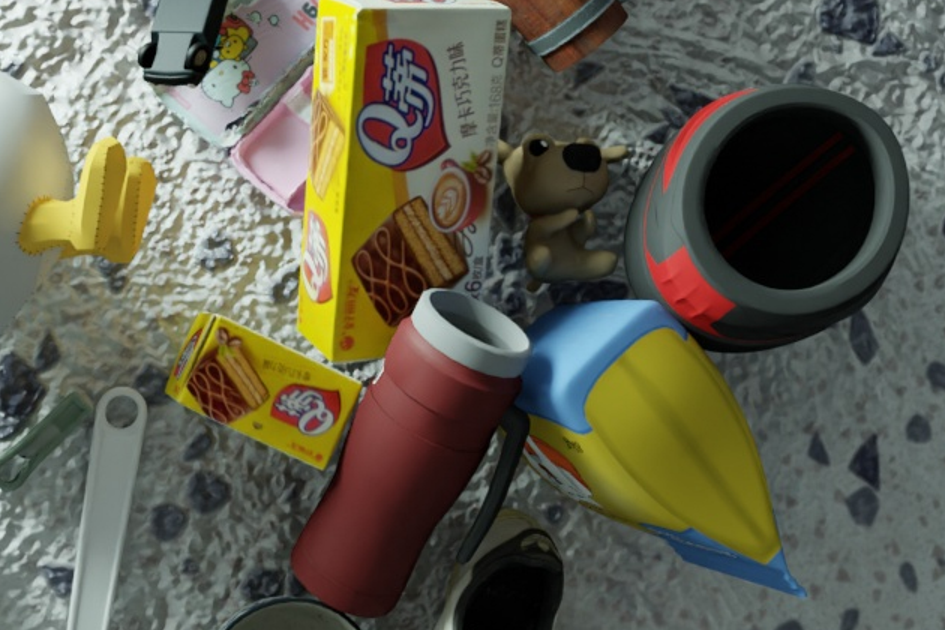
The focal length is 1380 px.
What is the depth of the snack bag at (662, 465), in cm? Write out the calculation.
Edges: (539, 318), (803, 595)
Actual size across the view ≈ 25.1 cm
Size in the image = √((803 − 539)² + (595 − 318)²) = 383 px
Distance from the camera = focal length × actual size / size in the image = 1380 × 25.1 / 383 = 90.4 cm
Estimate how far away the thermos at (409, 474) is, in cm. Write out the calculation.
Edges: (490, 306), (328, 607)
Actual size across the view ≈ 21.3 cm
Size in the image = √((490 − 328)² + (607 − 306)²) = 342 px
Distance from the camera = focal length × actual size / size in the image = 1380 × 21.3 / 342 = 85.9 cm
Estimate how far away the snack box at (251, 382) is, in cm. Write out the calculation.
Edges: (180, 351), (347, 428)
Actual size across the view ≈ 11.8 cm
Size in the image = √((347 − 180)² + (428 − 351)²) = 184 px
Distance from the camera = focal length × actual size / size in the image = 1380 × 11.8 / 184 = 88.5 cm
